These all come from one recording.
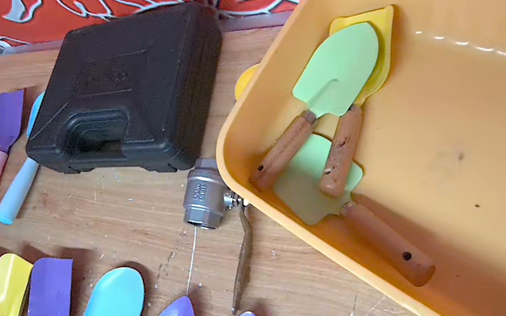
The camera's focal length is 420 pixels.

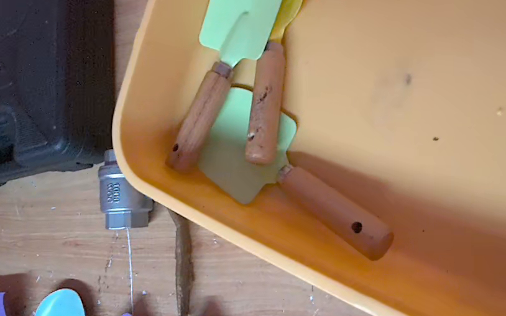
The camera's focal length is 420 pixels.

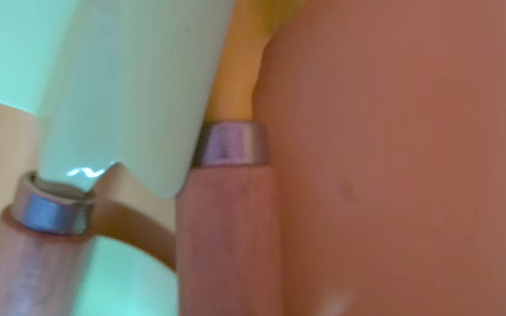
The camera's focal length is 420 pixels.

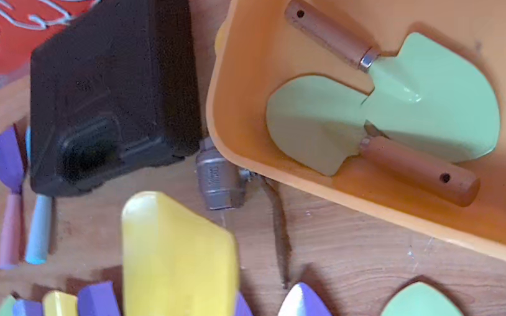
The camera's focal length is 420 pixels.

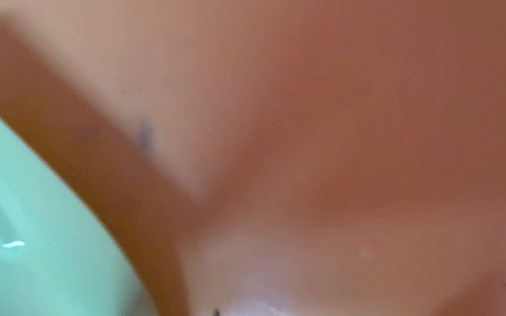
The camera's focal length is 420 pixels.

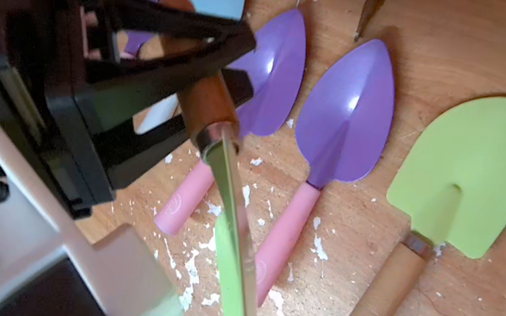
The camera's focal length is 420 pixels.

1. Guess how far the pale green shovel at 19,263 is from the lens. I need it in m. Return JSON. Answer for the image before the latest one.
{"estimate_m": 0.11}
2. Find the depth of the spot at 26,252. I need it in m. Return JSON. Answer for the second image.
{"estimate_m": 0.44}
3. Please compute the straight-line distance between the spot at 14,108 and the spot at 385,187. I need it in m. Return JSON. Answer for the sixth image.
{"estimate_m": 0.25}
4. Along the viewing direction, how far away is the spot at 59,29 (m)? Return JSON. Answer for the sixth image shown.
{"estimate_m": 0.16}
